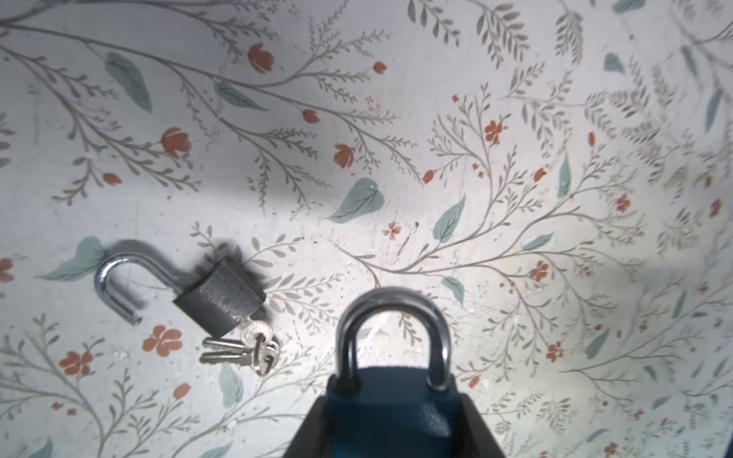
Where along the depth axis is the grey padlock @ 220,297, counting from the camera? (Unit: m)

The camera is 0.15 metres from the grey padlock @ 220,297.

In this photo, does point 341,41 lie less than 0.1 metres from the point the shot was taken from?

No

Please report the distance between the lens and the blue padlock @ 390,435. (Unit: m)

Around 0.08 metres.

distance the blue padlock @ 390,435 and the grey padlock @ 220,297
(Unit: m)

About 0.11 metres apart.

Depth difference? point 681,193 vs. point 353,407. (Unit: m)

0.17 metres farther.

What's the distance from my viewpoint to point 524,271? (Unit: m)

Roughly 0.21 metres.

